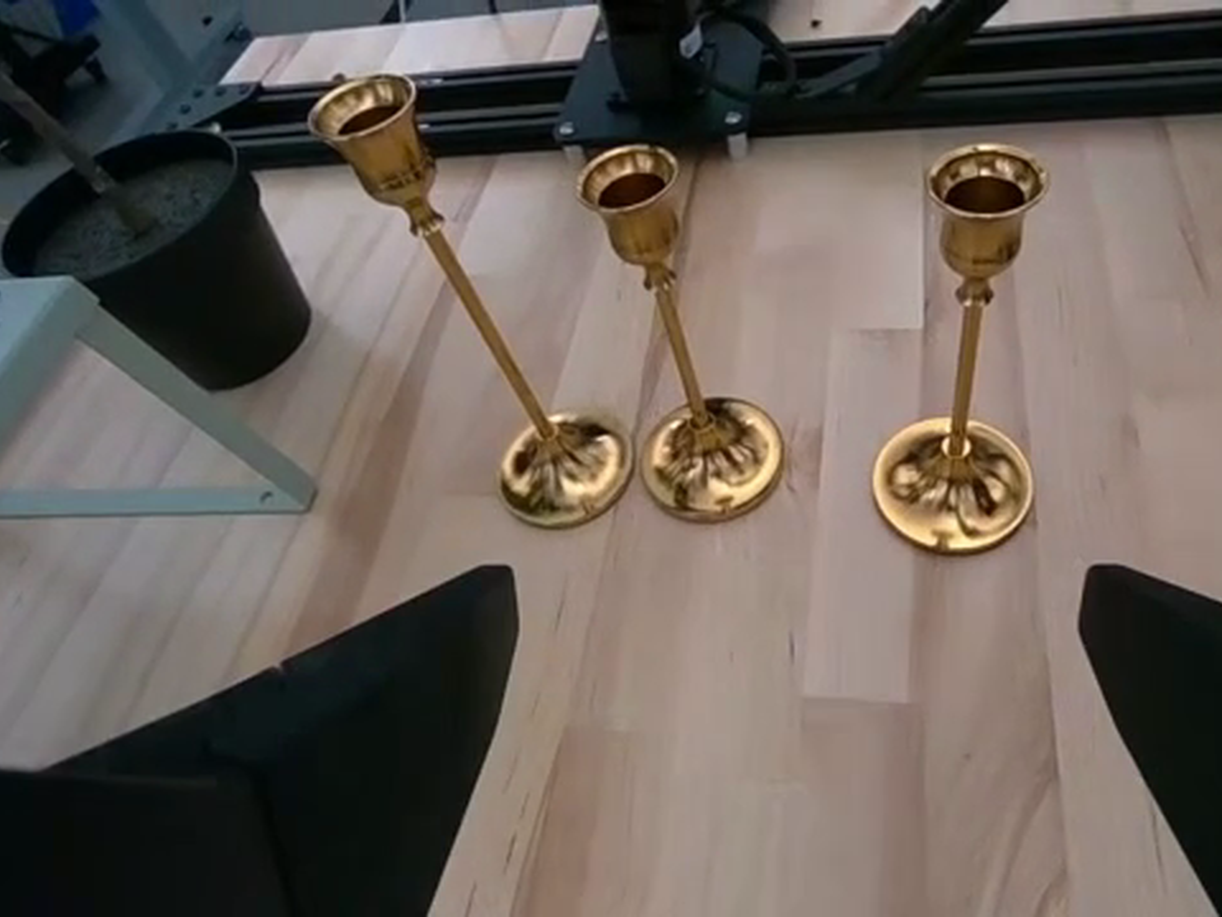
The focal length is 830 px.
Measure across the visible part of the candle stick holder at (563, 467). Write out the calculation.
Real span ≈ 19.6 cm
Opposite edges: (363, 79), (591, 518)
Apparent span = sqrt((591 - 363)^2 + (518 - 79)^2) = 495 px
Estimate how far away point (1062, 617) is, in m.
0.320
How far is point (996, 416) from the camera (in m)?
0.377
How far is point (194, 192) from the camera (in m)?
0.420
